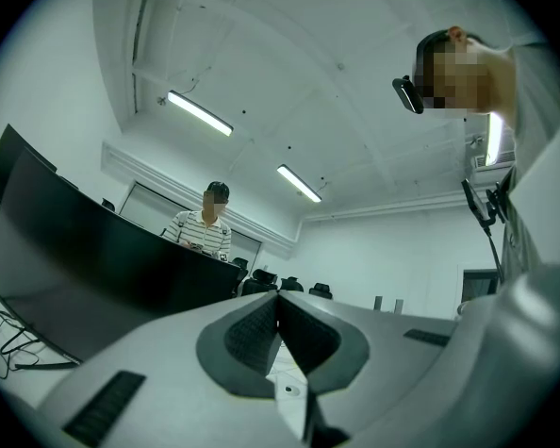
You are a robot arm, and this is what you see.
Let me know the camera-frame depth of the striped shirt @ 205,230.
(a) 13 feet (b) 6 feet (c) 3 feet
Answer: c
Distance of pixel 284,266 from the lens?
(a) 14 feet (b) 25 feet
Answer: a
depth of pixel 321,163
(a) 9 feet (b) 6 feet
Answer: a
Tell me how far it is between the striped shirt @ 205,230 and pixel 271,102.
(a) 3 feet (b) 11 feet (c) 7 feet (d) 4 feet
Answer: c
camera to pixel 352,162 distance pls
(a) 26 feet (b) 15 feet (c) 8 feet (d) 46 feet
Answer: c
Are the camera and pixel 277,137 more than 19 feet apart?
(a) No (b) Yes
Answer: a
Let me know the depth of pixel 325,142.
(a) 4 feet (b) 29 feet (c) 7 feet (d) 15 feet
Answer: c
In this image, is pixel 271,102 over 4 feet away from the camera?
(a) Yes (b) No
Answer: a
